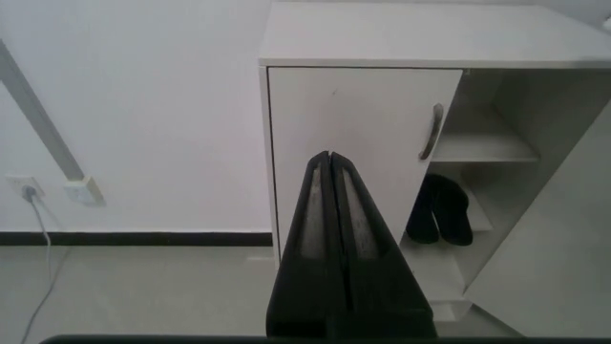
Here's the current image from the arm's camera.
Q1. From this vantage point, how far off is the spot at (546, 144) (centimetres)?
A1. 59.2 cm

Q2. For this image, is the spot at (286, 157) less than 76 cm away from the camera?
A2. Yes

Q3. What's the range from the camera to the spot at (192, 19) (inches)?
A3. 25.2 in

